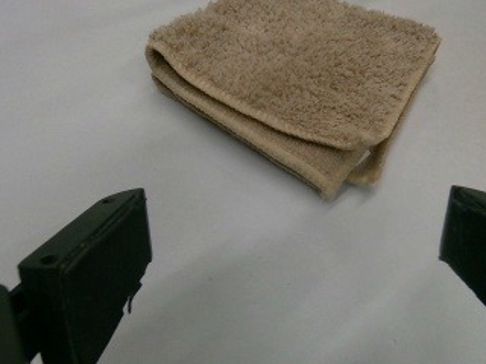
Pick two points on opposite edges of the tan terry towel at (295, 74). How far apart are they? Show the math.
Physical size: about 12.6 cm
Opposite edges: (176, 19), (397, 121)
Size in pixels = sqrt((397 - 176)^2 + (121 - 19)^2) = 243 px
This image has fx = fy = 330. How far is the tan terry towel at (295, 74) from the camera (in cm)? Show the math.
Distance from the camera = focal length * physical size / size in pixels = 330 * 12.6 / 243 = 17.1 cm
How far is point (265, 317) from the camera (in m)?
0.123
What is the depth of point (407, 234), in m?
0.146
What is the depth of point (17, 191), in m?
0.141
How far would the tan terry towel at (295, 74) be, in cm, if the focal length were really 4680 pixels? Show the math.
Distance from the camera = focal length * physical size / size in pixels = 4680 * 12.6 / 243 = 242.7 cm
